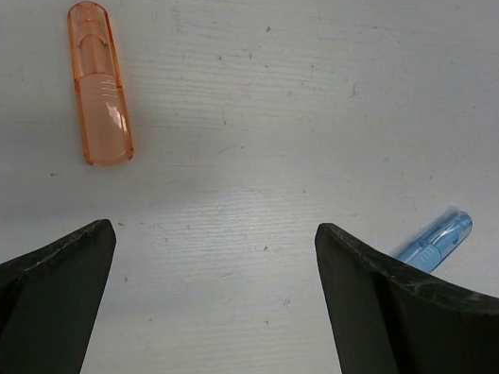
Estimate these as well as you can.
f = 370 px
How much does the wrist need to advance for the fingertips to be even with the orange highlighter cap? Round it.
about 8 cm
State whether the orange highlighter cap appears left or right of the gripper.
left
